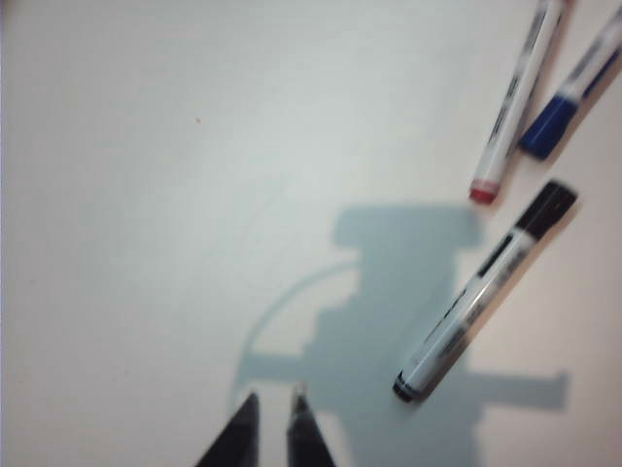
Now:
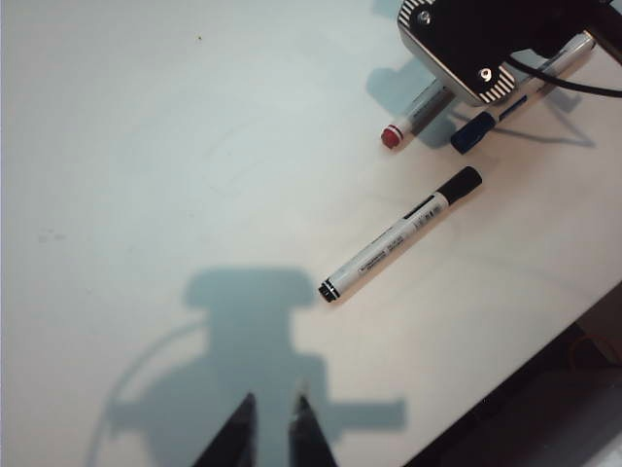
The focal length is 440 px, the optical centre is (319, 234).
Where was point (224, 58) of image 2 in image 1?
[224, 136]
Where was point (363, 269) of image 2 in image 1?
[442, 355]
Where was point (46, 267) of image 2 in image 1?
[121, 408]
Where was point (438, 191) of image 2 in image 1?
[518, 225]
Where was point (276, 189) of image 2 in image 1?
[315, 272]
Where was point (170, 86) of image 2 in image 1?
[180, 186]
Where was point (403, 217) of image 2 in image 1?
[477, 273]
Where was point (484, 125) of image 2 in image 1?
[560, 117]
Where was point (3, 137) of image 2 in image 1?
[55, 285]
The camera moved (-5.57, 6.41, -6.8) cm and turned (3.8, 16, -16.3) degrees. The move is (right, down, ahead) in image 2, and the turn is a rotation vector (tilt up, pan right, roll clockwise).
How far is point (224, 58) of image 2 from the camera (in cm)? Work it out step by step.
In image 1: (224, 136)
Lens distortion: small
Without the rotation = (224, 136) rotated by (-3.8, -16, 16.3) degrees = (119, 115)
Shift in x = 119 − 224 = -105 px
Pixels from centre = 119 − 319 = -200 px
Depth = (focal length × move right − pixels from centre × move ahead) ÷ shift = (440 × (-5.57) − (-200) × (-6.8)) ÷ (-105) = (-2450.8 − 1360) ÷ (-105) = -3810.8 ÷ (-105) = 36.3 cm
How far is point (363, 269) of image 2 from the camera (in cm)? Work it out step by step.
In image 1: (442, 355)
Lens distortion: small
Without the rotation = (442, 355) rotated by (-3.8, -16, 16.3) degrees = (277, 396)
Shift in y = 396 − 269 = 127 px
Pixels from centre = 396 − 234 = 162 px
Depth = (focal length × move down − pixels from centre × move ahead) ÷ shift = (440 × 6.41 − 162 × (-6.8)) ÷ 127 = (2820.4 − (-1101.6)) ÷ 127 = 3922 ÷ 127 = 30.9 cm
